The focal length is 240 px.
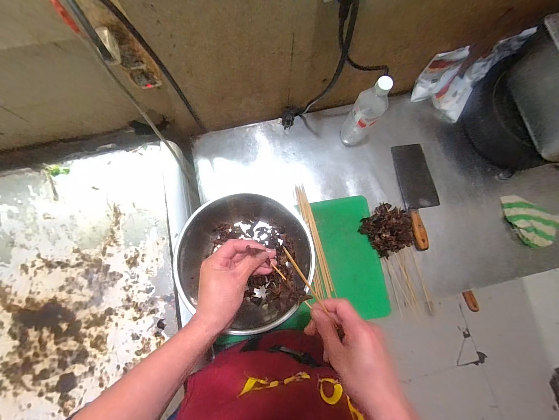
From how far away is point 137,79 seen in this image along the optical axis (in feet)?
1.492

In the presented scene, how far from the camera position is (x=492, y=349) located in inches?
53.25

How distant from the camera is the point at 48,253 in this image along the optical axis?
1.867ft

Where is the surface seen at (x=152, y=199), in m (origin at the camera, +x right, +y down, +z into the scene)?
(-0.319, -0.026, 0.591)

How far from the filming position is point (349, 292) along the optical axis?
63.3 centimetres

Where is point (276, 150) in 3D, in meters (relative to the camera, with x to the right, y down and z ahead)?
(-0.008, -0.180, 0.713)

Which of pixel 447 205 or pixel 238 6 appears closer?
pixel 238 6

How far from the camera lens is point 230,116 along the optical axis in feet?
2.280

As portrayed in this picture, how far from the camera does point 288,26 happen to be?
1.514ft

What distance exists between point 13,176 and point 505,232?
1.353m

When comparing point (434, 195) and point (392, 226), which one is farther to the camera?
point (434, 195)

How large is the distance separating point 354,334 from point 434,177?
0.622m

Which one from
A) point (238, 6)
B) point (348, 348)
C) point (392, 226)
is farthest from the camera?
point (392, 226)

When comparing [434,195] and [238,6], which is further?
[434,195]

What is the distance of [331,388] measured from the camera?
10.05 inches

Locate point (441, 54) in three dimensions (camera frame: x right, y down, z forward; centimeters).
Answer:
(42.9, -41.1, 62.5)

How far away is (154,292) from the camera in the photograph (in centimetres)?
54.9

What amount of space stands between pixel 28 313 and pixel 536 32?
4.565 ft

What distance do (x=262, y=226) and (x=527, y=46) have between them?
84.0cm

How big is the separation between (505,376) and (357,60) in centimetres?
185.3

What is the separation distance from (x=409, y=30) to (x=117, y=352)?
97.3 cm

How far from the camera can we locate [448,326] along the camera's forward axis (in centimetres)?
142.2

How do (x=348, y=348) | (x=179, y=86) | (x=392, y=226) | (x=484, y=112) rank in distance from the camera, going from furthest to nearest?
(x=484, y=112) > (x=392, y=226) > (x=179, y=86) > (x=348, y=348)
